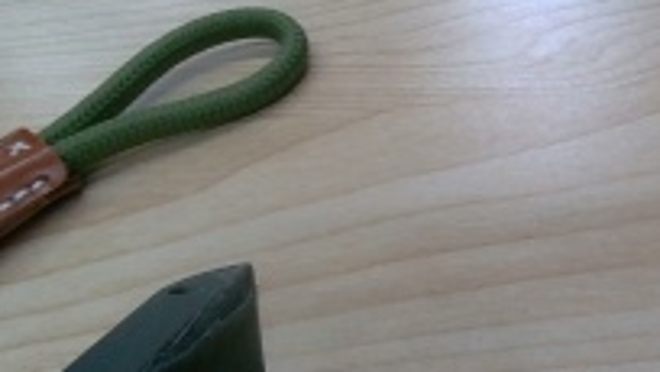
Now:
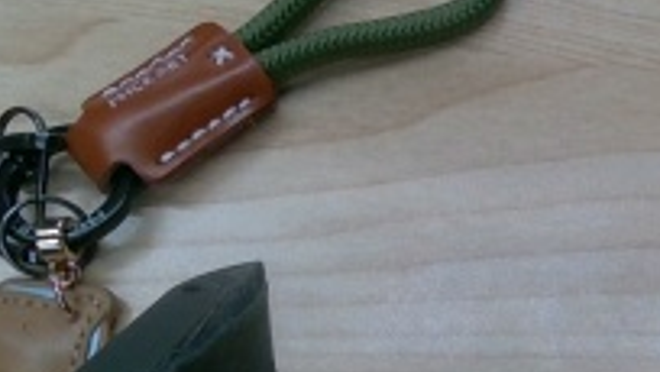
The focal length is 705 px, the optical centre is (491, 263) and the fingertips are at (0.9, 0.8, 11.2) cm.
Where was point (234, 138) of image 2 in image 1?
[31, 222]
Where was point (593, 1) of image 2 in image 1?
[388, 62]
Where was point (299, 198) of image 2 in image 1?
[94, 266]
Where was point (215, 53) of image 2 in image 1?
[12, 147]
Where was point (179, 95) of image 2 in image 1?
out of view
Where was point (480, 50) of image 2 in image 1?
[281, 116]
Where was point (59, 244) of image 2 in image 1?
out of view
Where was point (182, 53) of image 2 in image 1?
out of view
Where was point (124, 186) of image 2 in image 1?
out of view
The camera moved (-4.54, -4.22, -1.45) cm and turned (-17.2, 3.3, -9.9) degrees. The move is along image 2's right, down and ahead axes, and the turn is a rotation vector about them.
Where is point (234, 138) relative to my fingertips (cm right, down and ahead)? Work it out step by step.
In image 1: (31, 222)
Lens distortion: small
Corrected for the turn = (31, 222) rotated by (17.2, -3.3, 9.9) degrees = (-37, -103)
Disparity in x = -37 − 234 = -271 px
Pixels from centre = -37 − 491 = -528 px
Depth = (focal length × move right − pixels from centre × move ahead) ÷ disparity = (705 × (-4.54) − (-528) × (-1.45)) ÷ (-271) = (-3200.7 − 765.6) ÷ (-271) = -3966.3 ÷ (-271) = 14.6 cm
Right of the camera = (x − centre x) × depth ÷ focal length = (234 − 491) × 14.6 ÷ 705 = -5.3 cm
Down from the camera = (y − centre y) × depth ÷ focal length = (138 − 263) × 14.6 ÷ 705 = -2.6 cm
From the fingertips = (right, down, depth) − fingertips = (-5.3, -2.6, 14.6) − (0.9, 0.8, 11.2) = (-6.2, -3.4, 3.4) cm
Would the fingertips close on that exact spot? no
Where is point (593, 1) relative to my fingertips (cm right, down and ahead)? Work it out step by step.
In image 1: (388, 62)
Lens distortion: small
Corrected for the turn = (388, 62) rotated by (17.2, -3.3, 9.9) degrees = (389, -222)
Disparity in y = -222 − 1 = -223 px
Pixels from centre = -222 − 263 = -485 px
Depth = (focal length × move down − pixels from centre × move ahead) ÷ disparity = (705 × (-4.22) − (-485) × (-1.45)) ÷ (-223) = (-2975.1 − 703.25) ÷ (-223) = -3678.35 ÷ (-223) = 16.5 cm
Right of the camera = (x − centre x) × depth ÷ focal length = (593 − 491) × 16.5 ÷ 705 = 2.4 cm
Down from the camera = (y − centre y) × depth ÷ focal length = (1 − 263) × 16.5 ÷ 705 = -6.1 cm
From the fingertips = (right, down, depth) − fingertips = (2.4, -6.1, 16.5) − (0.9, 0.8, 11.2) = (1.5, -6.9, 5.3) cm
Would the fingertips close on that exact spot? no
